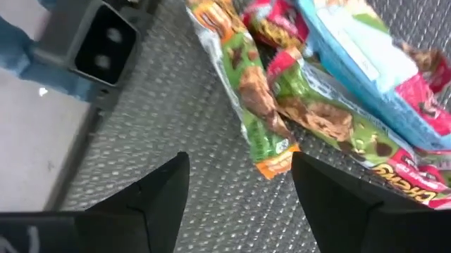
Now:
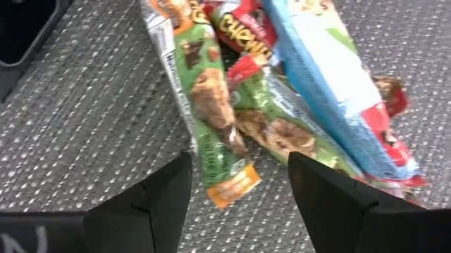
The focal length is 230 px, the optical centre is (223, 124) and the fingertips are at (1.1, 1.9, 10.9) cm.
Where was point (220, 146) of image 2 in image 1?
[265, 128]
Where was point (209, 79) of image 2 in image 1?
[251, 75]
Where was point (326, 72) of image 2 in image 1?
[355, 55]
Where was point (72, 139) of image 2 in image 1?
[156, 133]
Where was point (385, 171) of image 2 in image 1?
[430, 141]
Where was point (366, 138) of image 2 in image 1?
[403, 111]
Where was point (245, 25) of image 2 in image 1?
[279, 25]
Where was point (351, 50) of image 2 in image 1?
[381, 31]
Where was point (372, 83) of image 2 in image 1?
[406, 58]
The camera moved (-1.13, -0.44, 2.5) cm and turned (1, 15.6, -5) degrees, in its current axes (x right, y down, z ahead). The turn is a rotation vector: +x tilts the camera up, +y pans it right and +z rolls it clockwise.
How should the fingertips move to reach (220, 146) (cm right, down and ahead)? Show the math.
Same point in image 1: (265, 128)
Lens distortion: small
Without the rotation = (265, 128) rotated by (-1, -15.6, 5) degrees = (201, 133)
Disparity in x = 201 - 220 = -19 px
Pixels from centre = 201 - 223 = -22 px
Depth = (focal length × move right - pixels from centre × move ahead) / disparity = (230 × (-1.13) - (-22) × 2.5) / (-19) = (-259.9 - (-55)) / (-19) = -204.9 / (-19) = 10.8 cm
Right of the camera = (x - centre x) × depth / focal length = (220 - 223) × 10.8 / 230 = -0.1 cm
Down from the camera = (y - centre y) × depth / focal length = (146 - 124) × 10.8 / 230 = 1.0 cm
From the fingertips = (right, down, depth) - fingertips = (-0.1, 1.0, 10.8) - (1.1, 1.9, 10.9) = (-1.2, -0.9, -0.1) cm
Between the fingers? yes
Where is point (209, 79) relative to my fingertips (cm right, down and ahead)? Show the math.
Same point in image 1: (251, 75)
Lens distortion: small
Without the rotation = (251, 75) rotated by (-1, -15.6, 5) degrees = (192, 79)
Disparity in x = 192 - 209 = -17 px
Pixels from centre = 192 - 223 = -31 px
Depth = (focal length × move right - pixels from centre × move ahead) / disparity = (230 × (-1.13) - (-31) × 2.5) / (-17) = (-259.9 - (-77.5)) / (-17) = -182.4 / (-17) = 10.7 cm
Right of the camera = (x - centre x) × depth / focal length = (209 - 223) × 10.7 / 230 = -0.7 cm
Down from the camera = (y - centre y) × depth / focal length = (79 - 124) × 10.7 / 230 = -2.1 cm
From the fingertips = (right, down, depth) - fingertips = (-0.7, -2.1, 10.7) - (1.1, 1.9, 10.9) = (-1.8, -4.0, -0.2) cm
Between the fingers? no
